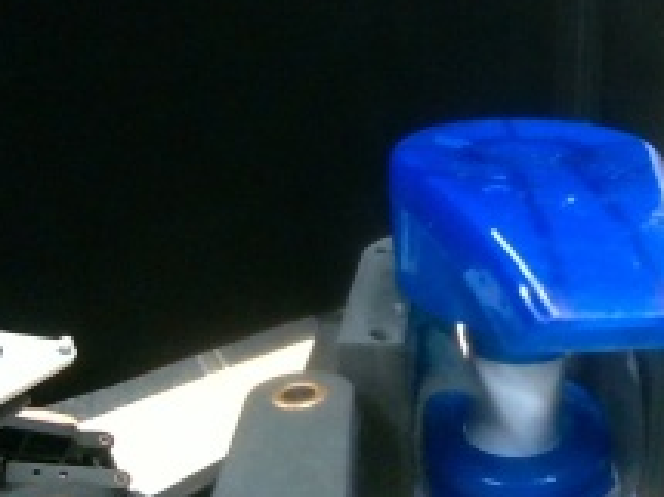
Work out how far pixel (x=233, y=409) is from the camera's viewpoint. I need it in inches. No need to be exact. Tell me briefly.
Along the camera's viewing axis, pixel (x=233, y=409) is 19 in out.
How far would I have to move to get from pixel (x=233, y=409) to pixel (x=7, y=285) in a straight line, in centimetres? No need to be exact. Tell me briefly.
As the crow flies, pixel (x=233, y=409) to pixel (x=7, y=285) is 80 cm.
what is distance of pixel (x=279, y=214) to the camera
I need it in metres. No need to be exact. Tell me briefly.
The z-distance from the camera to pixel (x=279, y=214) is 1.31 m.
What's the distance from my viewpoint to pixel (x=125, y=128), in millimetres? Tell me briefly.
Pixel (x=125, y=128) is at a depth of 1130 mm.
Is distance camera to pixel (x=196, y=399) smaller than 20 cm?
no
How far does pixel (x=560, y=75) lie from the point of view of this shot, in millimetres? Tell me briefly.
The estimated depth of pixel (x=560, y=75) from the camera is 1400 mm.
